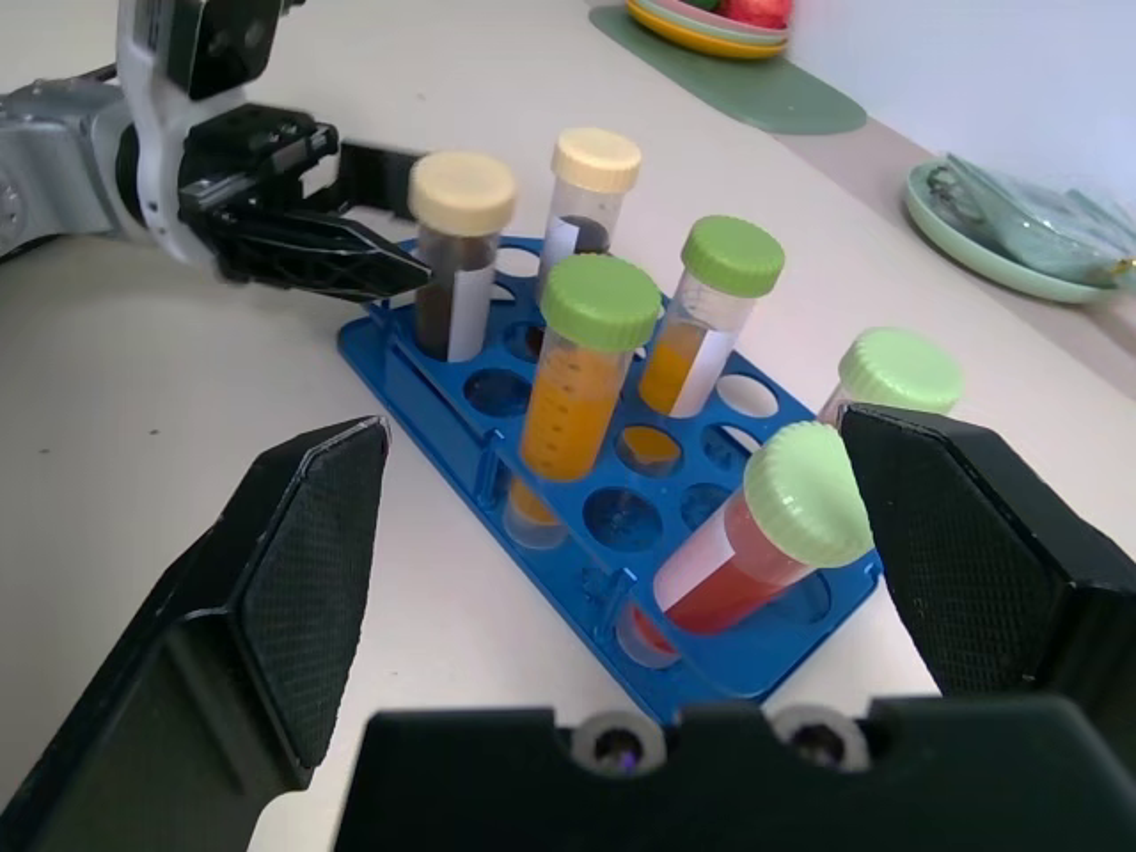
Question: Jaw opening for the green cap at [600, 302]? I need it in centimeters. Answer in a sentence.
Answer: Measured across, the green cap at [600, 302] comes to 3 centimeters.

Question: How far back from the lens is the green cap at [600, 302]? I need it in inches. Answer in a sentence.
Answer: Seen from the camera, the green cap at [600, 302] lies at a depth of 8 inches.

